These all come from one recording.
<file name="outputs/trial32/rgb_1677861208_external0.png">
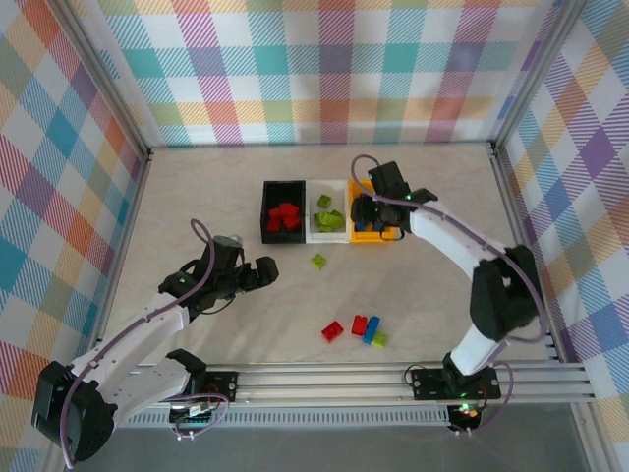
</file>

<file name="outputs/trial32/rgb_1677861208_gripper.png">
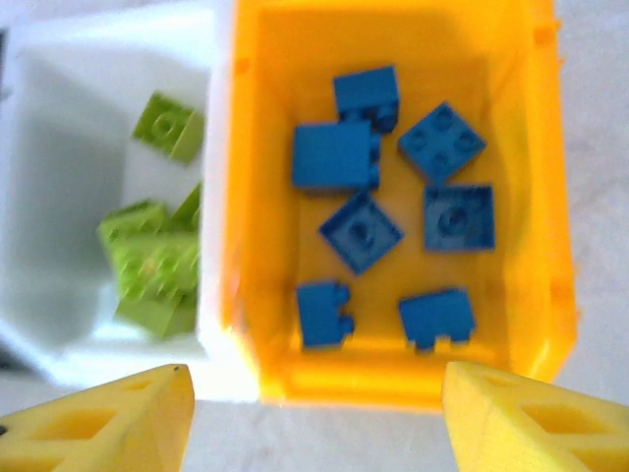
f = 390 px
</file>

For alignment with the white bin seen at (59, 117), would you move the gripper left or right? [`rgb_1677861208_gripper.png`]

Left

